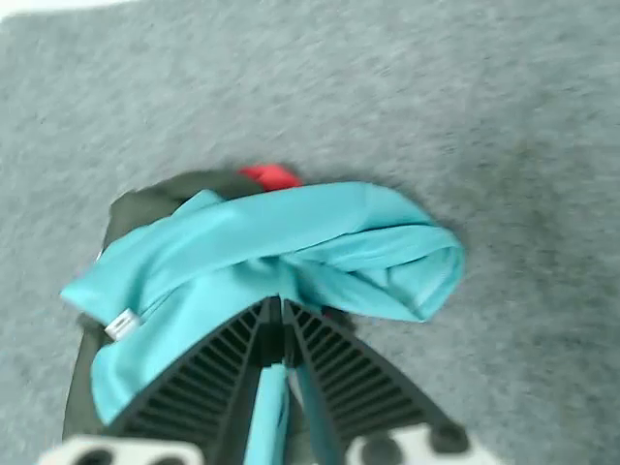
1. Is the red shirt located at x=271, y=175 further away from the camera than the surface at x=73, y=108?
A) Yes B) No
B) No
